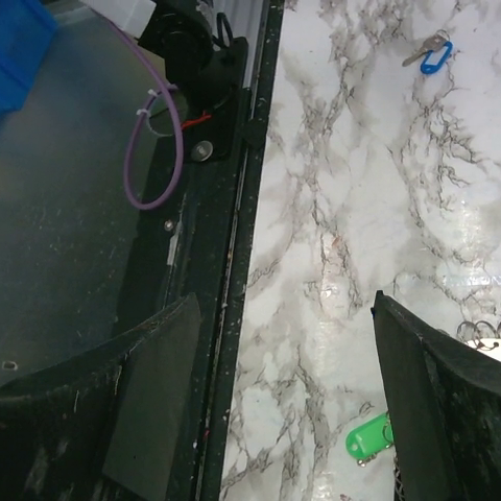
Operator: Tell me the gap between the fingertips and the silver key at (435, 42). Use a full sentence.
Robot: The distance separating the silver key at (435, 42) from the fingertips is 17.1 inches.
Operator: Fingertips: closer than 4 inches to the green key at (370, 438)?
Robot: no
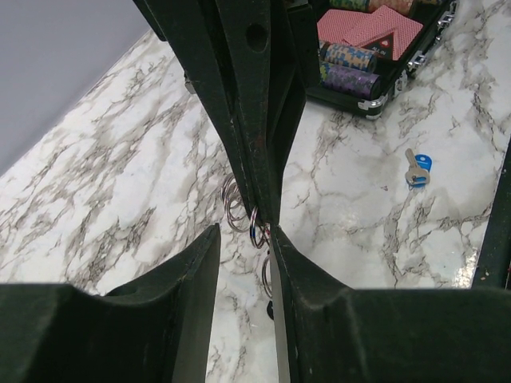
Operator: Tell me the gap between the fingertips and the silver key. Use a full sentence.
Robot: The distance separating the silver key from the fingertips is 11.5 inches.
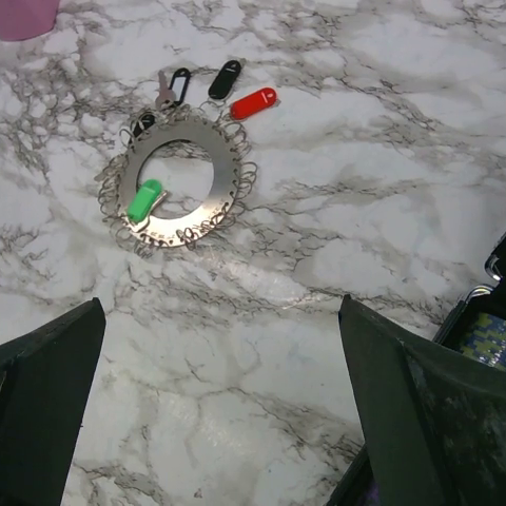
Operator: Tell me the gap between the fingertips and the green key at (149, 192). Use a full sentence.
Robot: The distance separating the green key at (149, 192) from the fingertips is 11.6 inches.
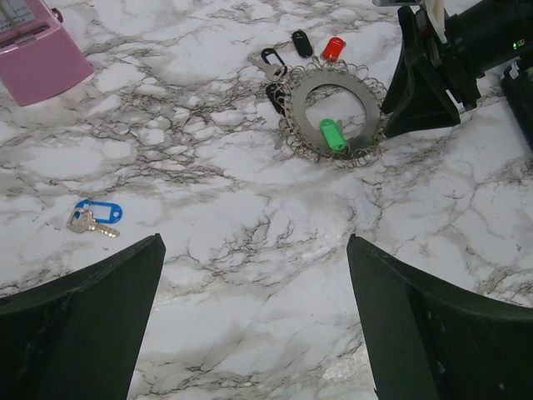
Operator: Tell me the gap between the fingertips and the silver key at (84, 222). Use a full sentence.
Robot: The distance separating the silver key at (84, 222) from the fingertips is 10.5 inches.
